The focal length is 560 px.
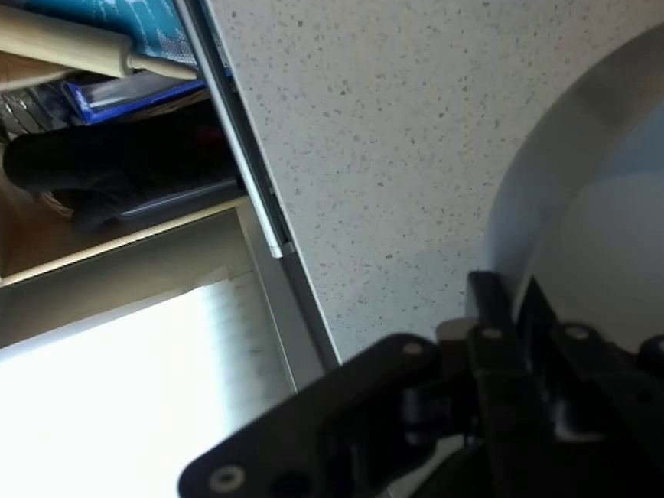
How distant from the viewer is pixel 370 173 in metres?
0.363

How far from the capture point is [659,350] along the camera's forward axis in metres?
0.112

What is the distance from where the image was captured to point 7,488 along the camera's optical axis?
32.84 inches

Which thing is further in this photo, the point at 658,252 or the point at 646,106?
the point at 658,252

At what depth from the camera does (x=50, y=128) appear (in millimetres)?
918

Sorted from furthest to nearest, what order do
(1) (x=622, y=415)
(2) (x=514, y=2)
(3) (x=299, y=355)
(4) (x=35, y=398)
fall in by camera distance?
(4) (x=35, y=398) > (3) (x=299, y=355) > (2) (x=514, y=2) > (1) (x=622, y=415)

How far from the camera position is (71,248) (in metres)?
0.933

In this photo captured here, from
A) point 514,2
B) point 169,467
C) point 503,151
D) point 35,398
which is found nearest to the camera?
point 514,2

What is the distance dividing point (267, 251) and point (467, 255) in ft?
1.657

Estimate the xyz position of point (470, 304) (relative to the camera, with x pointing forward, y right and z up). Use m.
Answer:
(0.152, 0.039, -0.016)

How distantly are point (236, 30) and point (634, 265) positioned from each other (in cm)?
23.1

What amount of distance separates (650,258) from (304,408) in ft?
0.555

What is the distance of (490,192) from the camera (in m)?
0.391

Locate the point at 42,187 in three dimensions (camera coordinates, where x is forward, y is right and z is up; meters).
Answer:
(0.904, -0.432, 0.092)

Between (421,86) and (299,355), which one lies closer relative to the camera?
(421,86)

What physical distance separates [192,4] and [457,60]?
16.7 cm

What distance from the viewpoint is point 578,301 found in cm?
20.9

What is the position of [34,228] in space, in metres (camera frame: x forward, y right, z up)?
(0.996, -0.488, 0.034)

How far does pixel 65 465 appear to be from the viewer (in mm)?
811

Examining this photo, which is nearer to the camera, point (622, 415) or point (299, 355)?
point (622, 415)

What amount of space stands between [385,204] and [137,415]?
585 mm

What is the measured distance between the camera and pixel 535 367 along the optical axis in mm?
133

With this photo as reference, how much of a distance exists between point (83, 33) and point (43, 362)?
1.690 ft
